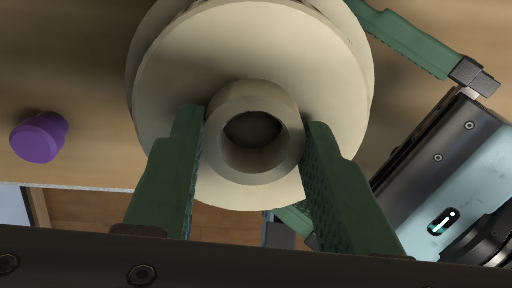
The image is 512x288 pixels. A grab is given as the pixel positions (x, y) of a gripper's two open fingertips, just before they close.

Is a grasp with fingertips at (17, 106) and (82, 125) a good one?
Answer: Yes

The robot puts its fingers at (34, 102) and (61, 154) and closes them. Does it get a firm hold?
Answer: Yes

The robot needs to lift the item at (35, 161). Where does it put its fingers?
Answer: [[16, 104], [80, 150]]

